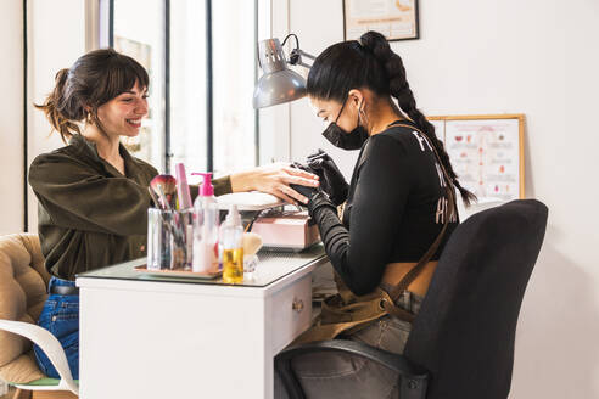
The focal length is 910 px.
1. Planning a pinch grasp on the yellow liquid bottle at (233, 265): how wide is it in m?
0.04
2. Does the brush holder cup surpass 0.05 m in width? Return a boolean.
True
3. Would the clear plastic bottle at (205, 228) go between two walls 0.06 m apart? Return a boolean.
True
